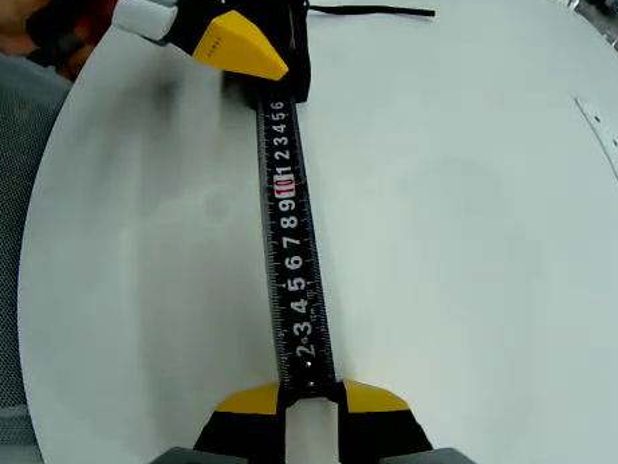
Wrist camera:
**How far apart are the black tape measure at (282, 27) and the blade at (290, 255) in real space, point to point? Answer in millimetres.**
119 millimetres

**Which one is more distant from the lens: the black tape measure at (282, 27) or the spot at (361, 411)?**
the black tape measure at (282, 27)

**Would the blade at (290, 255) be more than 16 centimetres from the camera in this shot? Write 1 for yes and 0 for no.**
0

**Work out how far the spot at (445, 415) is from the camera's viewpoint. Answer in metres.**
0.107 metres

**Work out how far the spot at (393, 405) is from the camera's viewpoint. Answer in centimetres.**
7.8 centimetres

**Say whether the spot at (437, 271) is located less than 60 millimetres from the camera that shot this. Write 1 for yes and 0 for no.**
0

